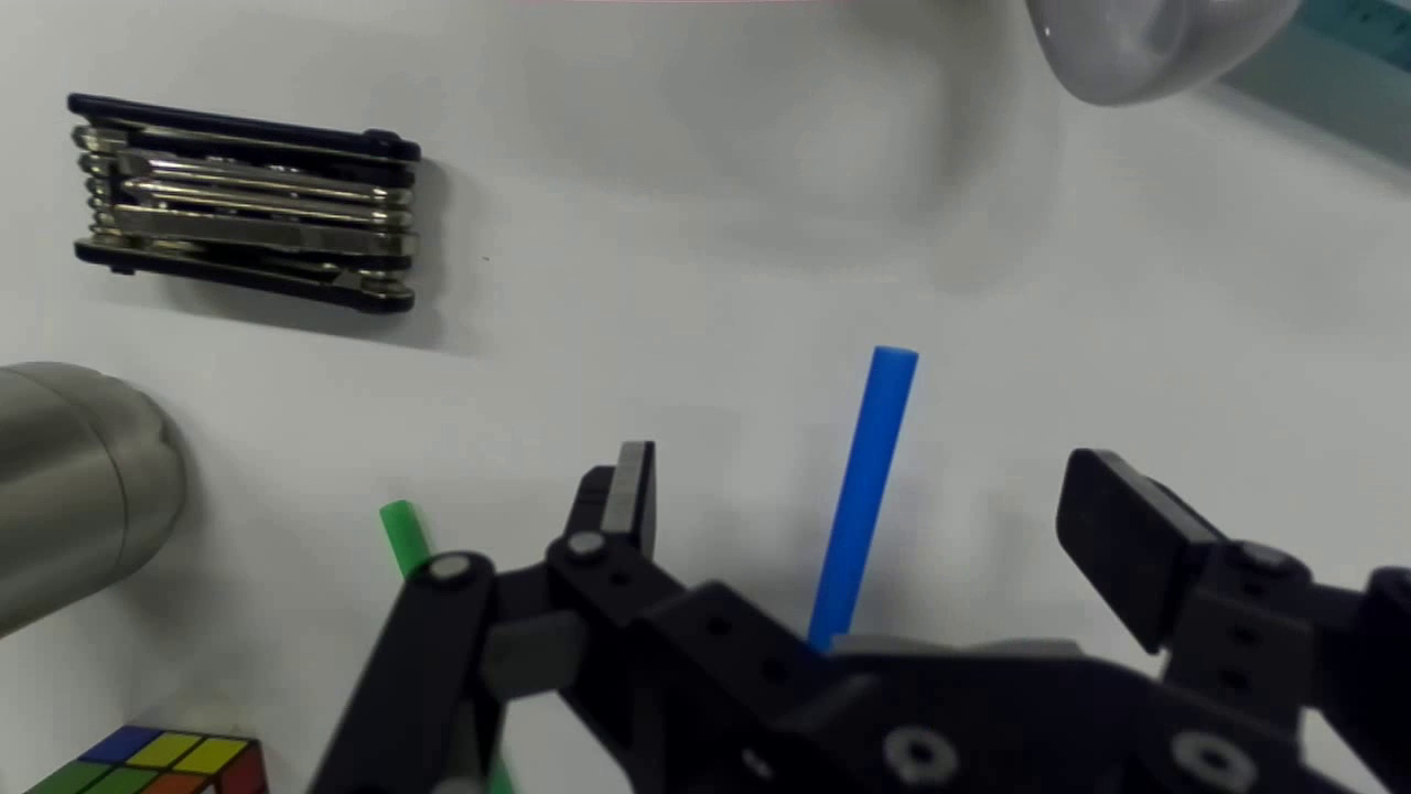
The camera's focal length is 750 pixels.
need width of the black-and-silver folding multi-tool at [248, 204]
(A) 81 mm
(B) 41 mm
B
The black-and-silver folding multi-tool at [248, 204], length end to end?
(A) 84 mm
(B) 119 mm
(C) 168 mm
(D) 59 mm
A
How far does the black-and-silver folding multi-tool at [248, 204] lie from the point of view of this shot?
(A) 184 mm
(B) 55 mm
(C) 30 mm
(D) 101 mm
A
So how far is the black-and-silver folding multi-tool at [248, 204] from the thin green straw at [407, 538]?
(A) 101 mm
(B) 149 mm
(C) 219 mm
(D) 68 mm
A
